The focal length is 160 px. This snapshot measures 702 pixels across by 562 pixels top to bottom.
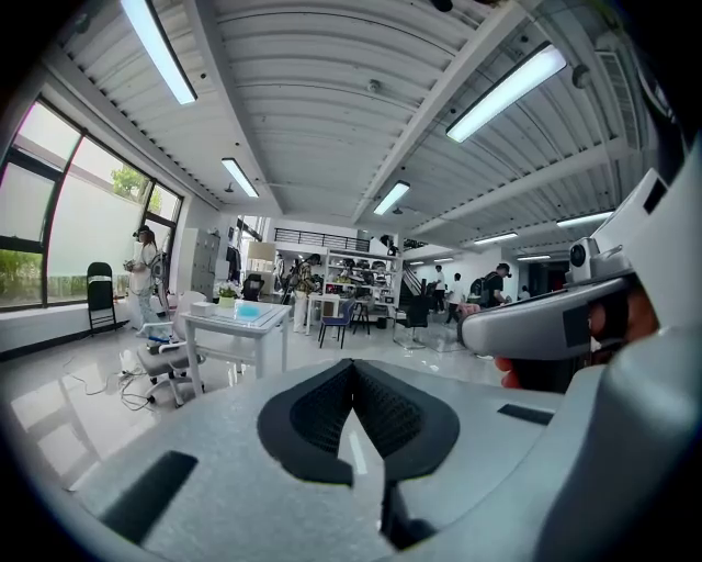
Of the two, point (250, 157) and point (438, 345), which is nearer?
point (250, 157)

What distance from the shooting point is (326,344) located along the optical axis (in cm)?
269.9

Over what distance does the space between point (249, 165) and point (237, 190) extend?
127.5 centimetres

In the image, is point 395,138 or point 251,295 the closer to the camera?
point 395,138

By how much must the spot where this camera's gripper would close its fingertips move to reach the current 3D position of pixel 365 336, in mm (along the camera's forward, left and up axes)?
(3207, -295, -1176)

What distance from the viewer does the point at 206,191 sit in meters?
3.017

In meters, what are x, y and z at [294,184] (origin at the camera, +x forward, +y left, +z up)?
(2.942, 1.119, 1.827)

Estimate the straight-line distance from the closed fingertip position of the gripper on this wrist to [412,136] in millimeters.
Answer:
2246

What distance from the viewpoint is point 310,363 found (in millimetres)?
1962

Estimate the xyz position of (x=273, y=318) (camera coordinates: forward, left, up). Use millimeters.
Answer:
(1077, 540, -291)

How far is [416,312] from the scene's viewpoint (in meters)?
2.838

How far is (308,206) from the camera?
13.313 feet

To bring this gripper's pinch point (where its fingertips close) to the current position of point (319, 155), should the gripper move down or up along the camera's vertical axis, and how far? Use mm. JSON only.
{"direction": "up", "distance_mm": 1890}

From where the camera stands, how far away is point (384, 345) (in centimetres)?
292.0

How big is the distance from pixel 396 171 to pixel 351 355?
298.8 centimetres

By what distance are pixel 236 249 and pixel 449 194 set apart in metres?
5.843

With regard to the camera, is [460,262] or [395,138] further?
[460,262]

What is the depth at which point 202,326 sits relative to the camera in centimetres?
77.1

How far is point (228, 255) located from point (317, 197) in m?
3.133

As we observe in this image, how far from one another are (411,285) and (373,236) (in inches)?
76.32

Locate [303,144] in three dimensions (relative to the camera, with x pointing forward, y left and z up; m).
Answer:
(1.909, 0.669, 1.863)

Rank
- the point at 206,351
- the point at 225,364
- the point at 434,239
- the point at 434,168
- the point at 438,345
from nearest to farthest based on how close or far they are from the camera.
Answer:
the point at 206,351
the point at 225,364
the point at 434,168
the point at 438,345
the point at 434,239

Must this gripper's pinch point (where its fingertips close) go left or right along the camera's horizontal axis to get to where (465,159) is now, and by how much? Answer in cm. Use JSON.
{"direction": "right", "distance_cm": 159.9}

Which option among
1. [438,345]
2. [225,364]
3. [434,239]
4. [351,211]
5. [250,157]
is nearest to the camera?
[225,364]

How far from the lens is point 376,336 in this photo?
3.389m

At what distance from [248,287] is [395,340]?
3395 millimetres

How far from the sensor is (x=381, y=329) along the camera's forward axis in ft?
12.851
